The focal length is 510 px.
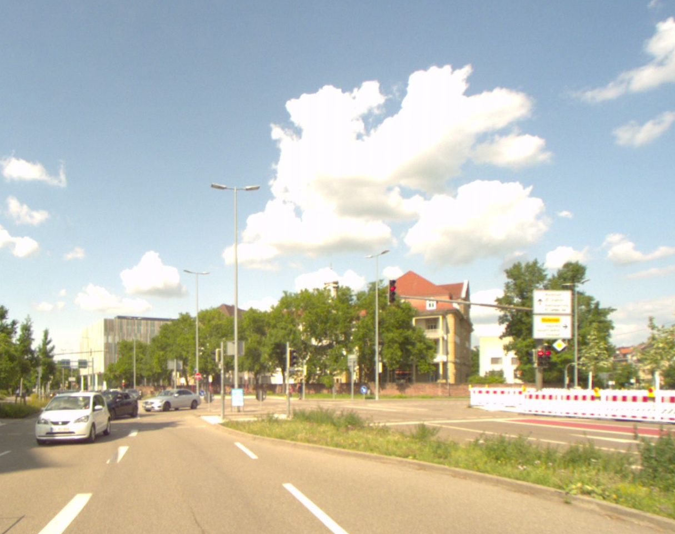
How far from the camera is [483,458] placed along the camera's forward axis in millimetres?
9106

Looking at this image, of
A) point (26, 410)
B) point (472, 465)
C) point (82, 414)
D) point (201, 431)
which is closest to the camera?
point (472, 465)

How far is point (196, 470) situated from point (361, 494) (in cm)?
369

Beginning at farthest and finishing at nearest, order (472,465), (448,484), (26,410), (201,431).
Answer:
(26,410)
(201,431)
(472,465)
(448,484)

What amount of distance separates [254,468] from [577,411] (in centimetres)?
1868

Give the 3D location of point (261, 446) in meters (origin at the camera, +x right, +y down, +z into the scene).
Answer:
(-1.96, 4.65, 12.84)

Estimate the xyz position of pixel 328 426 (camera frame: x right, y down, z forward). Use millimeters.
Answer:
(-284, 5115, 16305)

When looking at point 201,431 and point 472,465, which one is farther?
point 201,431

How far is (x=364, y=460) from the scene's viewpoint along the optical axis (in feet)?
32.5

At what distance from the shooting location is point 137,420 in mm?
22278

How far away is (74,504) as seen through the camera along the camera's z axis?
6.12 meters

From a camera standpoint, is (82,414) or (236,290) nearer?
(82,414)

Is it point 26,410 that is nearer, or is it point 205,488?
point 205,488

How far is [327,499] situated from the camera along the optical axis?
6.84 m

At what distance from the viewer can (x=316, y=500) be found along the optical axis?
22.2 ft

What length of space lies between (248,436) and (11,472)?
273 inches

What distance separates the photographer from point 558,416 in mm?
24660

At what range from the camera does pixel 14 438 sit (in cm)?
1471

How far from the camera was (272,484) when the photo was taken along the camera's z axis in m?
7.86

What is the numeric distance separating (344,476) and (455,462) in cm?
267

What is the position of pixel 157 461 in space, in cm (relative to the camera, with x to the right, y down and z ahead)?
(-391, 418, 1013)

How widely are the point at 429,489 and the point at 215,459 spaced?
5018 millimetres

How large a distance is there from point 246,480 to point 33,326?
2609 cm
